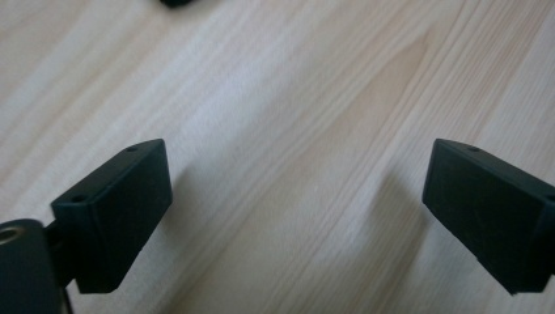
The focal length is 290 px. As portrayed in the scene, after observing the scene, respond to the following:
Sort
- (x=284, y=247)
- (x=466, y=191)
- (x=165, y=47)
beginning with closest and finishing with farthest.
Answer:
(x=466, y=191)
(x=284, y=247)
(x=165, y=47)

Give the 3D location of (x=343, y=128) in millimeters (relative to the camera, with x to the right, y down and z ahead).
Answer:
(25, -11, 109)

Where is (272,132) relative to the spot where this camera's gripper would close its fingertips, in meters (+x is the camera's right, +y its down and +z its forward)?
(-0.012, -0.011, -0.004)

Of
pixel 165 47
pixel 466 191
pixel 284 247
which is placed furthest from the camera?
pixel 165 47

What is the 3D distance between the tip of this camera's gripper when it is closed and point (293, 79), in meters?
0.03

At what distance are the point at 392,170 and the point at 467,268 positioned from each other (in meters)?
0.04

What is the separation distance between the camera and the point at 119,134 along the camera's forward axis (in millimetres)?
105

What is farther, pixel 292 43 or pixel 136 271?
pixel 292 43

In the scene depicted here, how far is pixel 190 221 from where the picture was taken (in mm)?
97

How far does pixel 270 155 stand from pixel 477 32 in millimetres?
109

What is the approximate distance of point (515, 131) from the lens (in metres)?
0.11

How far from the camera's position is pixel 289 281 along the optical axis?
92mm

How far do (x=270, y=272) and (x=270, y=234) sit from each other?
0.039 ft

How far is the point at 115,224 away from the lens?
6.2 centimetres

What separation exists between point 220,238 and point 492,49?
0.455ft

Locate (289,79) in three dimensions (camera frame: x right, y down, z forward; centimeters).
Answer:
(0.5, -3.1, 11.4)

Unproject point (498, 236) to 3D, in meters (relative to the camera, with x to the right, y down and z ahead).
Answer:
(0.051, 0.018, 0.065)

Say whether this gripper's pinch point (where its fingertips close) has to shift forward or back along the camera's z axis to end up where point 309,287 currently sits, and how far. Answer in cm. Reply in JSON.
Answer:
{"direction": "back", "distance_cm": 2.0}

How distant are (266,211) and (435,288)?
0.201ft

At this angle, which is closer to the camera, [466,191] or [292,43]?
[466,191]

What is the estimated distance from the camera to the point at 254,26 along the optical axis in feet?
0.40

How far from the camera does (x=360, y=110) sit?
4.38 inches

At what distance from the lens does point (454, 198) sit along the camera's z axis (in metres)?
0.08

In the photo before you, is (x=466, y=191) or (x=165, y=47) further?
(x=165, y=47)

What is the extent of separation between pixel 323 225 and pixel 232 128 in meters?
0.05

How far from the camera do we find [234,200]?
0.10 meters

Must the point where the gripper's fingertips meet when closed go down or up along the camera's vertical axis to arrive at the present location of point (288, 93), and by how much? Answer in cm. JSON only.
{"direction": "up", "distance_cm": 2.7}
